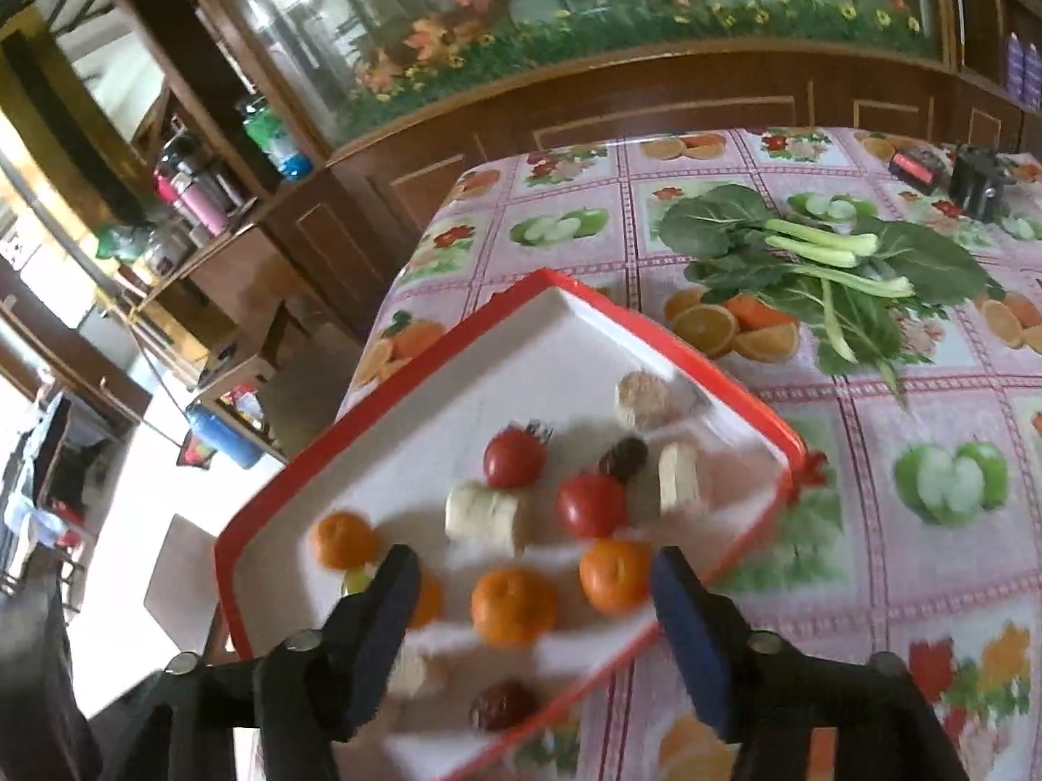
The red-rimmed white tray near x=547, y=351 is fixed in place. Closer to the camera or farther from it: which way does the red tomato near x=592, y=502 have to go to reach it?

farther

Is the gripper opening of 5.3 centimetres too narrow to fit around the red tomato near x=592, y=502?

no

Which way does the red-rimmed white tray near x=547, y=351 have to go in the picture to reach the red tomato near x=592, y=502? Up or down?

down

